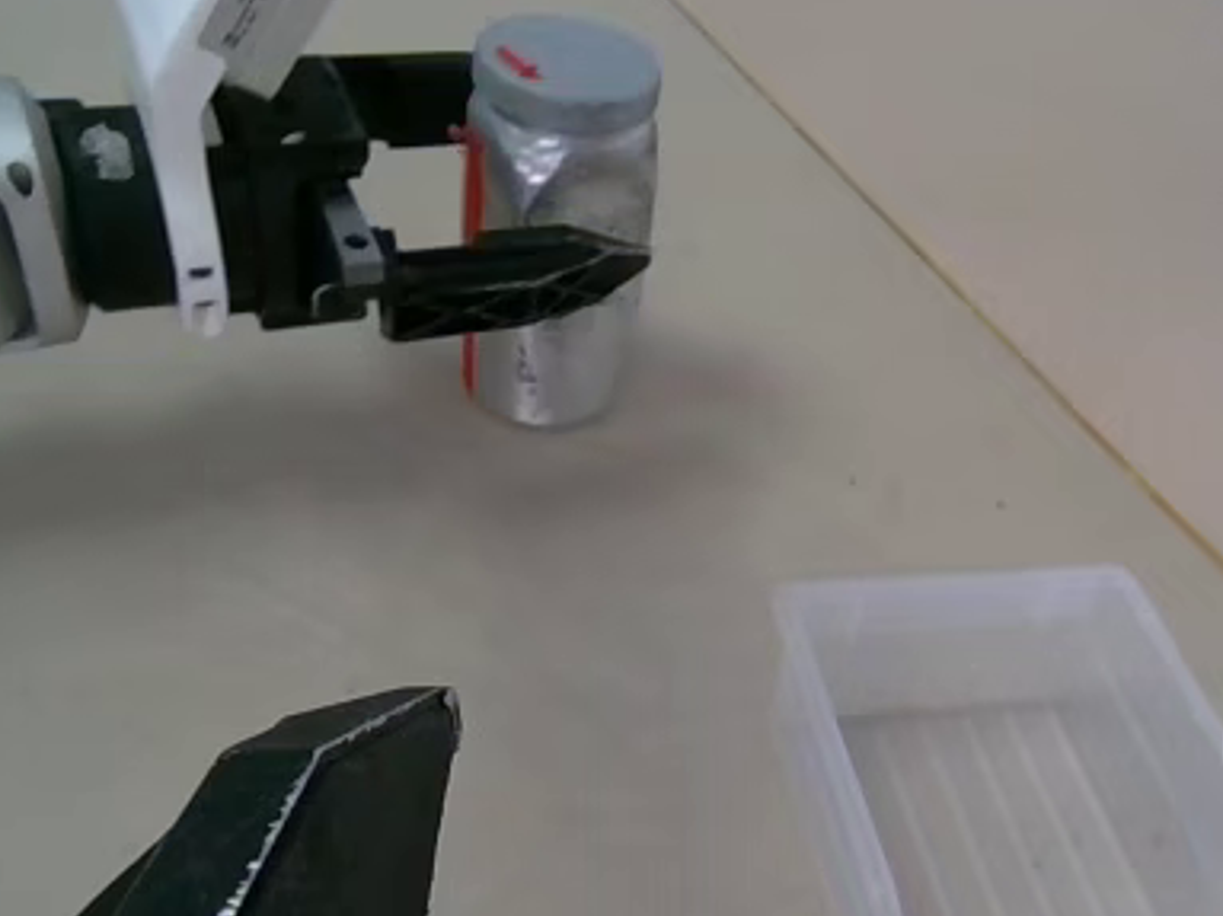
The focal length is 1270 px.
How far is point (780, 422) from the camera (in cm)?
41.2
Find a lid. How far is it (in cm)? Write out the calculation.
Position in the image: (550, 71)
Opposite edges: (474, 75), (659, 75)
Size in the image = 659 - 474 = 185 px
Physical size ~ 4.8 cm
Depth = focal length * physical size / size in the image = 1270 * 4.8 / 185 = 33.0 cm
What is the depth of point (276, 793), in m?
0.073
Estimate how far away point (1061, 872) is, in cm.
31.0
